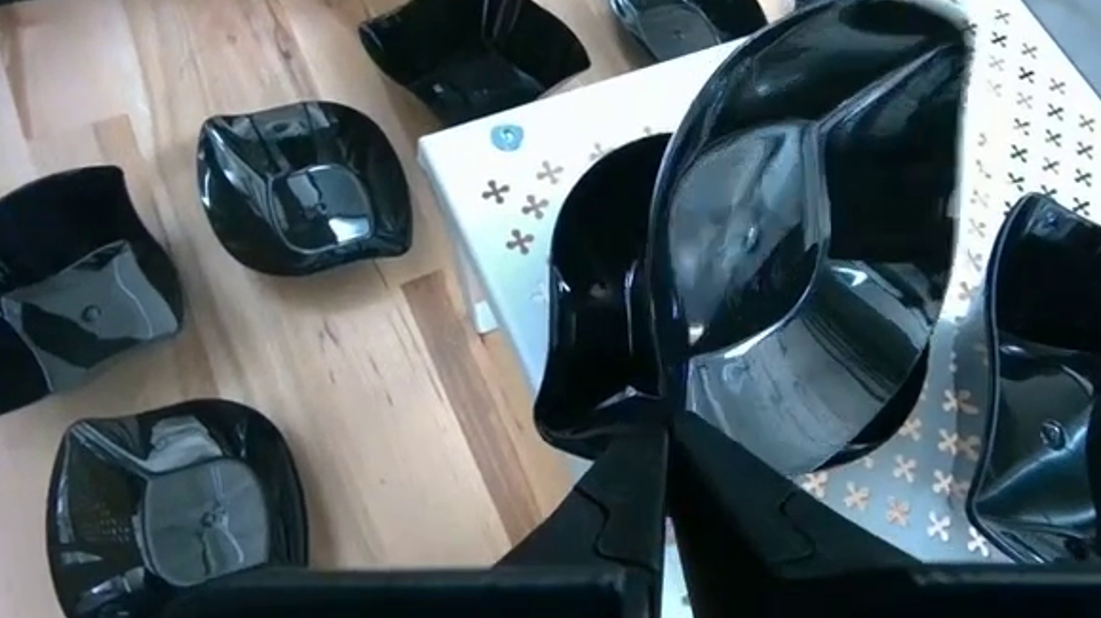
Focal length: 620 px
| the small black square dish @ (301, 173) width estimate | 8 centimetres |
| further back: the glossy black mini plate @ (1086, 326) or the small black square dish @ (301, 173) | the small black square dish |
